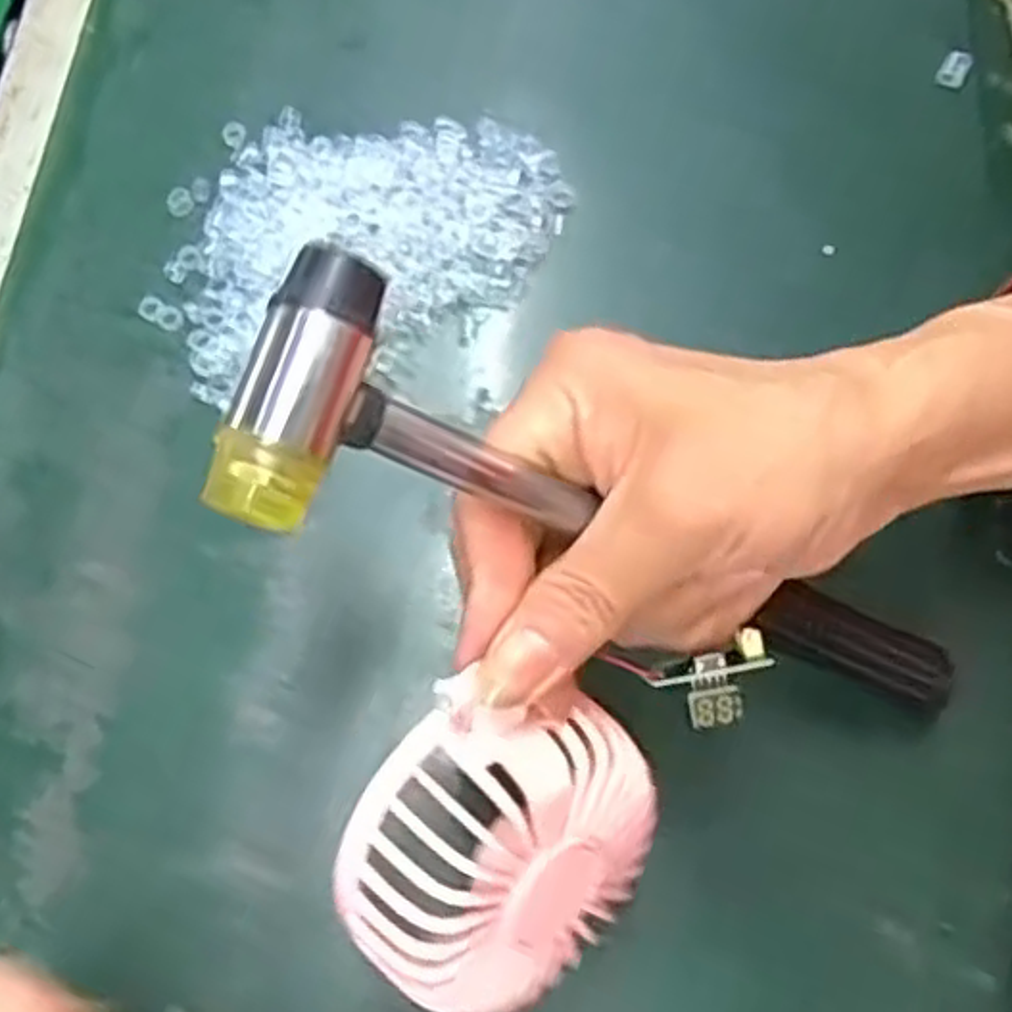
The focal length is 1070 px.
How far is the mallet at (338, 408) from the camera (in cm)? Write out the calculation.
Edges: (221, 425), (955, 669)
True size ≈ 20.0 cm
Size in the image = √((955 − 221)² + (669 − 425)²) = 773 px
Depth = focal length × true size ÷ size in the image = 1070 × 20.0 ÷ 773 = 27.7 cm
